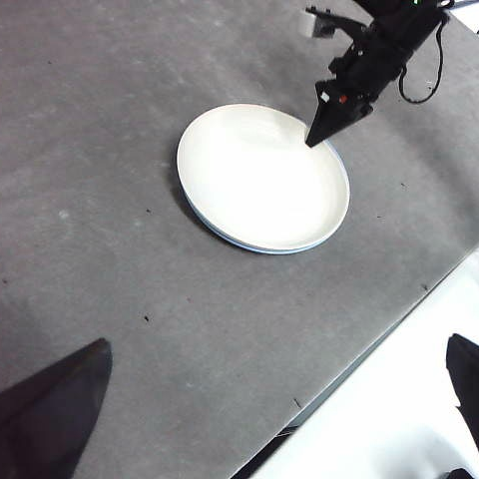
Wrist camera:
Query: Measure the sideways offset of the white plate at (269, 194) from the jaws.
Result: left 1.4 centimeters
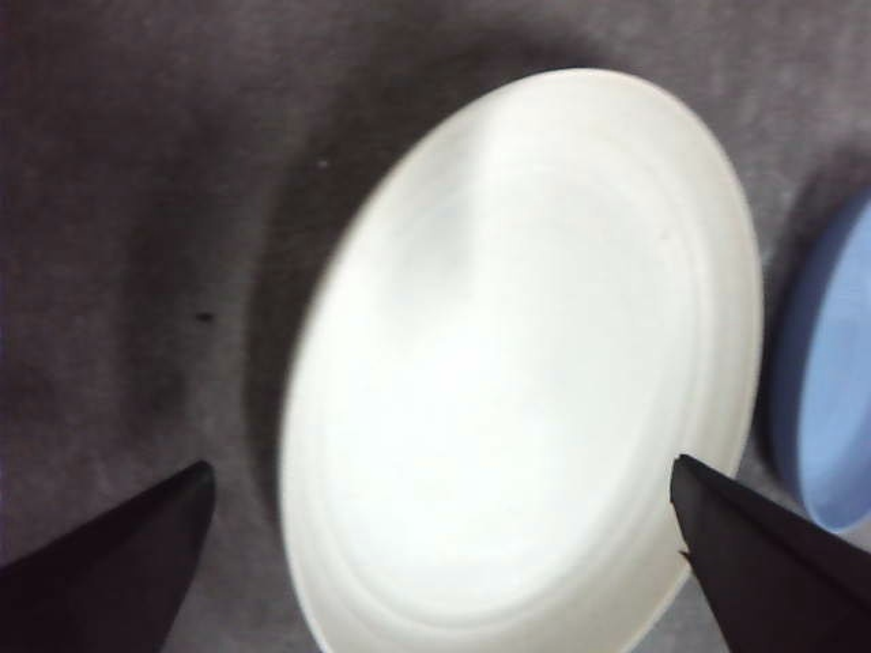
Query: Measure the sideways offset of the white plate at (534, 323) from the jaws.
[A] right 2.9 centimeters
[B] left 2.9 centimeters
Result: A
